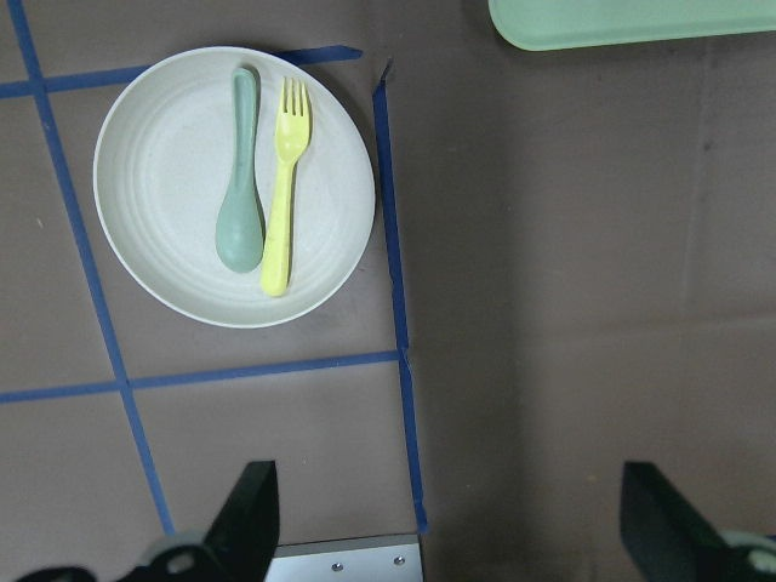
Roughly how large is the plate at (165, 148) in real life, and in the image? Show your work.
Real size ≈ 20.4 cm
Edge pixels: (93, 187), (374, 187)
Size in the image = 374 - 93 = 281 px
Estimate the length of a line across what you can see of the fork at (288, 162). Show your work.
Real size ≈ 16.2 cm
Edge pixels: (272, 295), (299, 80)
Size in the image = sqrt((299 - 272)^2 + (295 - 80)^2) = 217 px
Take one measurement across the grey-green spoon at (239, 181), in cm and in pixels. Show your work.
Real size ≈ 15.2 cm
Edge pixels: (239, 68), (239, 272)
Size in the image = 272 - 68 = 204 px
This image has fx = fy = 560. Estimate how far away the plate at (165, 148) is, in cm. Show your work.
Distance from the camera = focal length * real size / size in the image = 560 * 20.4 / 281 = 40.7 cm
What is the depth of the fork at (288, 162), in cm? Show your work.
Distance from the camera = focal length * real size / size in the image = 560 * 16.2 / 217 = 41.8 cm
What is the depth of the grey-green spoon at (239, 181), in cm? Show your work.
Distance from the camera = focal length * real size / size in the image = 560 * 15.2 / 204 = 41.7 cm
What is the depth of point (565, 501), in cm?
54.1
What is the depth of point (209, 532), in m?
0.115
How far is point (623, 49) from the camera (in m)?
0.408
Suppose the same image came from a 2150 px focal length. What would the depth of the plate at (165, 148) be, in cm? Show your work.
Distance from the camera = focal length * real size / size in the image = 2150 * 20.4 / 281 = 156.1 cm
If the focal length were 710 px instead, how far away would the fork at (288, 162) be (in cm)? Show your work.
Distance from the camera = focal length * real size / size in the image = 710 * 16.2 / 217 = 53.0 cm
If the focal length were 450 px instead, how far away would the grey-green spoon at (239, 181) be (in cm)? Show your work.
Distance from the camera = focal length * real size / size in the image = 450 * 15.2 / 204 = 33.5 cm
